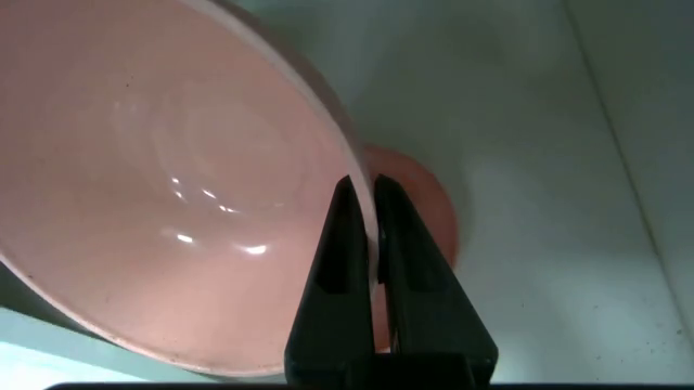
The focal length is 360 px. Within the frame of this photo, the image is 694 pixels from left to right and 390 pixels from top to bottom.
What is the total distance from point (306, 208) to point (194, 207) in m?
0.058

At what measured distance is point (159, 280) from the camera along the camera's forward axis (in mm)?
160

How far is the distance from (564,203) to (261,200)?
170mm

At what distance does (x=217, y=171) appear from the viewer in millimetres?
158

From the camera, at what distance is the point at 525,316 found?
179mm

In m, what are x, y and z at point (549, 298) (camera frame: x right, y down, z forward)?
(0.105, 0.052, 0.180)

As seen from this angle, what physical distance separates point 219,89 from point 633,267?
211 millimetres

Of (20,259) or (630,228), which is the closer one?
(20,259)

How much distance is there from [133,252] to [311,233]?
8.3cm

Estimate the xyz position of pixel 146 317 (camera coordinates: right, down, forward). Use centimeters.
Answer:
(-8.7, 5.3, 15.3)

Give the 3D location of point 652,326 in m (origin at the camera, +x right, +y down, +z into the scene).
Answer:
(0.141, 0.060, 0.160)

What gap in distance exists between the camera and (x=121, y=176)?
6.14 inches

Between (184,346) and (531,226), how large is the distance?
0.621 ft

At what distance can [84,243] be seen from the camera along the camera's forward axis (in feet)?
0.493

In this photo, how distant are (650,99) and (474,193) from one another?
0.106 meters

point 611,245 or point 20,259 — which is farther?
point 611,245

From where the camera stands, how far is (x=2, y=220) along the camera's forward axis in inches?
5.26

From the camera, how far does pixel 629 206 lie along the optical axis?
0.190 metres

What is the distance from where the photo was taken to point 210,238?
168 millimetres

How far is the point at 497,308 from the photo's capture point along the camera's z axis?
185 mm

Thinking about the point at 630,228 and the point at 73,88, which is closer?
the point at 73,88
